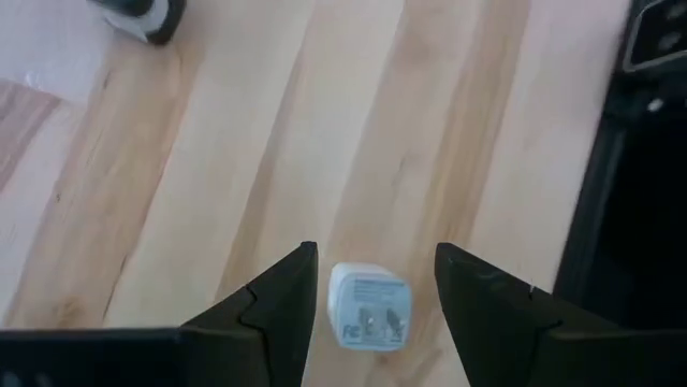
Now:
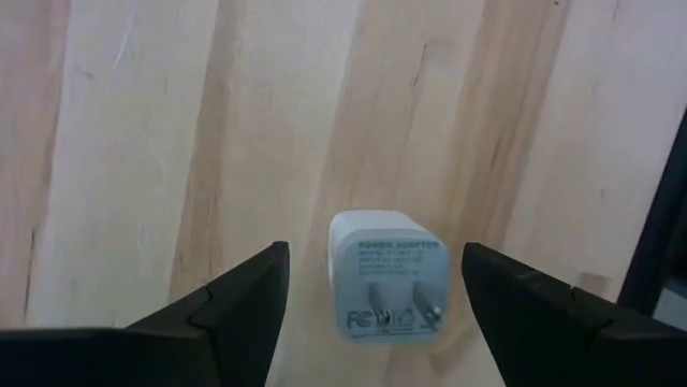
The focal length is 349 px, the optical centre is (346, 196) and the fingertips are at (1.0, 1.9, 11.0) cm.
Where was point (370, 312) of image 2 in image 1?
[359, 327]
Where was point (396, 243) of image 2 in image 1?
[378, 282]
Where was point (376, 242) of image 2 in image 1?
[365, 280]
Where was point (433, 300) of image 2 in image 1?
[400, 318]
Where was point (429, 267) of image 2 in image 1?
[398, 299]
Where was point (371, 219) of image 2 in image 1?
[362, 267]
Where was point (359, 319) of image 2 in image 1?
[351, 331]
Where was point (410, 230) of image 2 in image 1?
[388, 275]
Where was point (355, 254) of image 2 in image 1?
[352, 286]
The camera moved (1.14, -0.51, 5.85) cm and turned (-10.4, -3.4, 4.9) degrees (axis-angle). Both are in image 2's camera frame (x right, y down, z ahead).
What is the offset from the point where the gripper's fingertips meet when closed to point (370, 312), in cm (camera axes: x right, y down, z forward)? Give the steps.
Same point in image 1: (359, 327)
Lens distortion: small
With the camera's turn undone = (359, 327) rotated by (10.4, 3.4, -4.9) degrees = (387, 257)
Parallax in y = 257 - 312 = -55 px
Pixels from centre = 257 - 196 = 61 px
Depth = (focal length * move down - pixels from centre * move ahead) / parallax = (349 * (-0.51) - 61 * 5.85) / (-55) = (-177.99 - 356.85) / (-55) = -534.84 / (-55) = 9.7 cm
Right of the camera = (x - centre x) * depth / focal length = (370 - 346) * 9.7 / 349 = 0.7 cm
Down from the camera = (y - centre y) * depth / focal length = (312 - 196) * 9.7 / 349 = 3.2 cm
Offset = (right, down, depth) - fingertips = (0.7, 3.2, 9.7) - (1.0, 1.9, 11.0) = (-0.3, 1.3, -1.3) cm
Between the fingers? yes
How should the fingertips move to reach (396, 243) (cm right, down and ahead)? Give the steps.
Same point in image 1: (378, 282)
Lens distortion: small
With the camera's turn undone = (378, 282) rotated by (10.4, 3.4, -4.9) degrees = (402, 214)
Parallax in y = 214 - 243 = -29 px
Pixels from centre = 214 - 196 = 18 px
Depth = (focal length * move down - pixels from centre * move ahead) / parallax = (349 * (-0.51) - 18 * 5.85) / (-29) = (-177.99 - 105.3) / (-29) = -283.29 / (-29) = 9.8 cm
Right of the camera = (x - centre x) * depth / focal length = (396 - 346) * 9.8 / 349 = 1.4 cm
Down from the camera = (y - centre y) * depth / focal length = (243 - 196) * 9.8 / 349 = 1.3 cm
Offset = (right, down, depth) - fingertips = (1.4, 1.3, 9.8) - (1.0, 1.9, 11.0) = (0.4, -0.6, -1.2) cm
Between the fingers? yes
